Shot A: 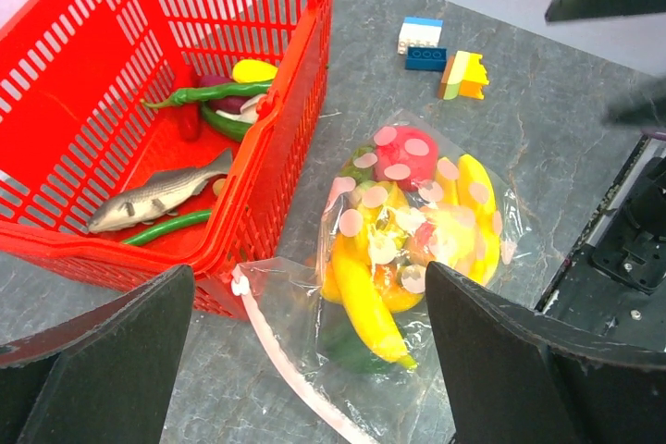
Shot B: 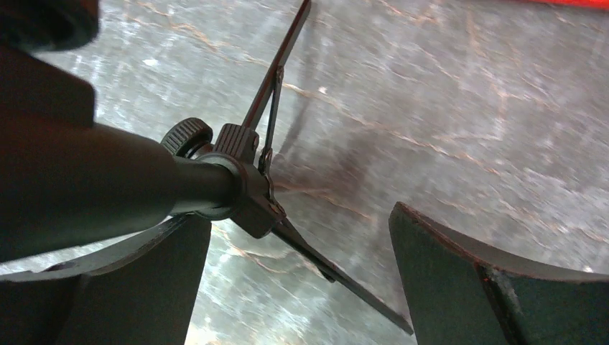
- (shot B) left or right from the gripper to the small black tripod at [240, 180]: left
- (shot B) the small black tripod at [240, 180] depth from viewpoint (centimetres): 11.2
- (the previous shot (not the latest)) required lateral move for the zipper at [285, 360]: left
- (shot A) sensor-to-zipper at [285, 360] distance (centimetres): 36.7
